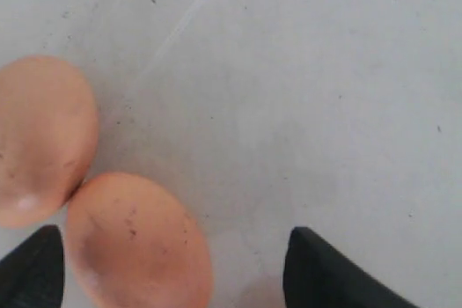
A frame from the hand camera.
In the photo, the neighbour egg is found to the left of the gripper.
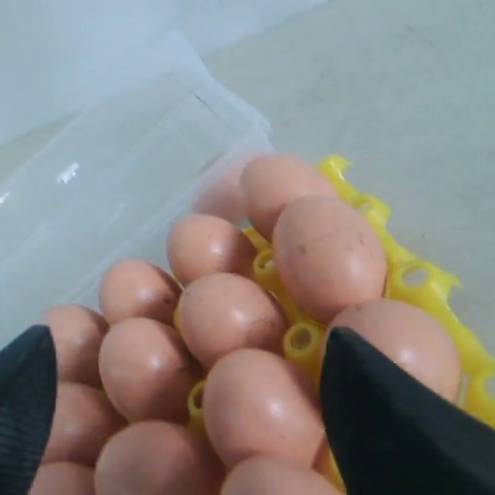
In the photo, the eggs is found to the right of the gripper.
